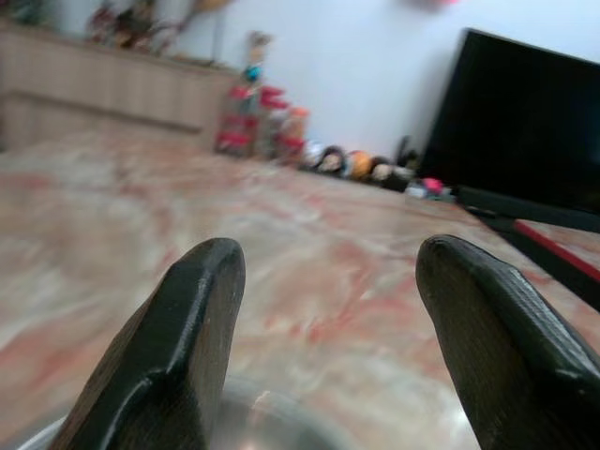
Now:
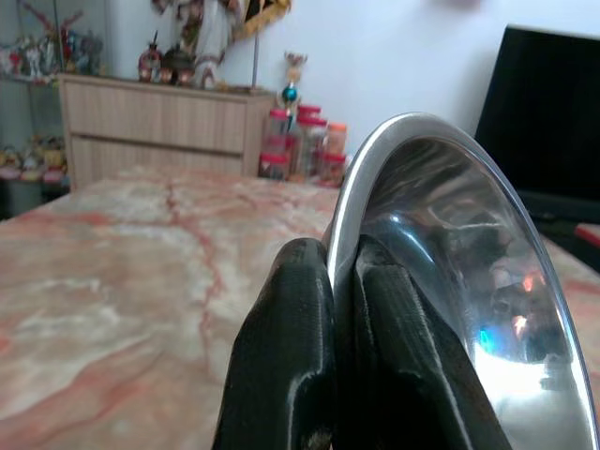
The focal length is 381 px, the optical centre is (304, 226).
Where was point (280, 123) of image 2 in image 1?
[241, 102]
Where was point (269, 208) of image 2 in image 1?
[229, 184]
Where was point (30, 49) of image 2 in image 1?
out of view
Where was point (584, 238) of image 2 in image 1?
[522, 232]
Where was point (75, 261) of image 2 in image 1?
[11, 223]
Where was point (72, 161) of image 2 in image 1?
[9, 119]
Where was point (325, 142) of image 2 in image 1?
[287, 126]
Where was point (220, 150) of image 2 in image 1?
[177, 124]
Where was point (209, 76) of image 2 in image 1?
[168, 45]
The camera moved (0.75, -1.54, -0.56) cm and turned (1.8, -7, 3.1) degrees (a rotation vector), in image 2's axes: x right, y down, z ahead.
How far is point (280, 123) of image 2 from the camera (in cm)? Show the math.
Same point in image 1: (241, 102)
Lens distortion: small
With the camera's turn undone = (241, 102) rotated by (-1.8, 7, -3.1) degrees = (282, 119)
Disparity in y = 119 - 123 = -4 px, too small to triangulate
Depth ≈ 138.0 cm
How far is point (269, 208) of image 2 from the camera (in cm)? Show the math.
Same point in image 1: (229, 184)
Lens distortion: small
With the camera's turn undone = (229, 184) rotated by (-1.8, 7, -3.1) degrees = (275, 199)
Disparity in y = 199 - 208 = -9 px, too small to triangulate
Depth ≈ 70.2 cm
